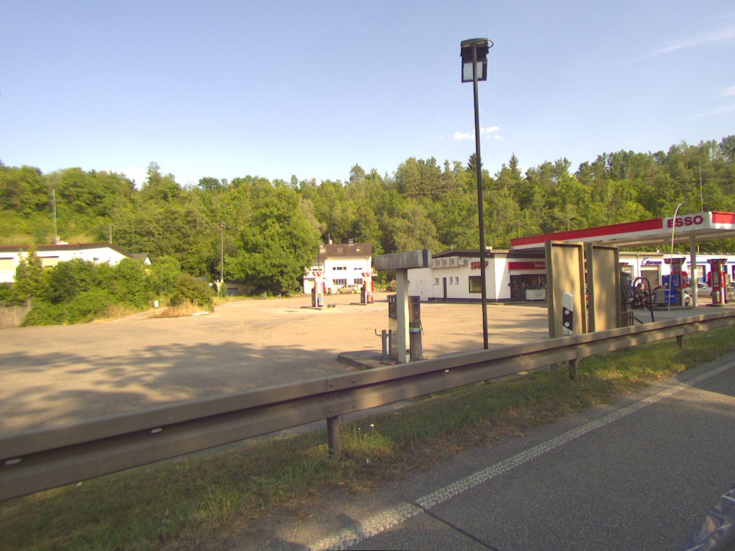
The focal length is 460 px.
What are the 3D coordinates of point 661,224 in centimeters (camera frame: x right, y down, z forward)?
(1775, -299, 2741)

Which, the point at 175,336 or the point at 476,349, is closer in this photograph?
the point at 476,349

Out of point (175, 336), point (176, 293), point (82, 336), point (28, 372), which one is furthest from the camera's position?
point (176, 293)

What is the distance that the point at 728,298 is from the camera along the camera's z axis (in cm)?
3081

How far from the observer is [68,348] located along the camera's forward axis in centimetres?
1519

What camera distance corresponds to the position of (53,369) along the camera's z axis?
11261mm

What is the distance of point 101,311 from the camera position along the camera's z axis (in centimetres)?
3869

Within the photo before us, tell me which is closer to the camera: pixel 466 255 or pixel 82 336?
pixel 82 336

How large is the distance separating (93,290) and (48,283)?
168 inches

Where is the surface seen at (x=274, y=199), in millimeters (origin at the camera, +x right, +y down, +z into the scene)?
(-14105, -11181, 69203)

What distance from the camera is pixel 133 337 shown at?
58.7 ft

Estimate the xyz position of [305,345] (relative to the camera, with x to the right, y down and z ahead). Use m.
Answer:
(-2.01, 2.15, 14.76)

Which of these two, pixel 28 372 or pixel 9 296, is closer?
pixel 28 372

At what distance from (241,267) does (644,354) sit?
212 feet

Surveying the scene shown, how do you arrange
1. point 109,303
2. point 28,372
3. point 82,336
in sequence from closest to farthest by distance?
point 28,372 → point 82,336 → point 109,303

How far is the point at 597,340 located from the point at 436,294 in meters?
39.2

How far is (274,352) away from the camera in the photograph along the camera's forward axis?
13066mm

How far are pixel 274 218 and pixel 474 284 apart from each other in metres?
38.1

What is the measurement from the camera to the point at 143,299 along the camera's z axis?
1848 inches

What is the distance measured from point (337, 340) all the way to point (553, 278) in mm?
9225

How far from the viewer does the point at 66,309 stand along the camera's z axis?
38438 millimetres

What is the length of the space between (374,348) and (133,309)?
3774 centimetres

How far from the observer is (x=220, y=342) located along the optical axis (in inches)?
619
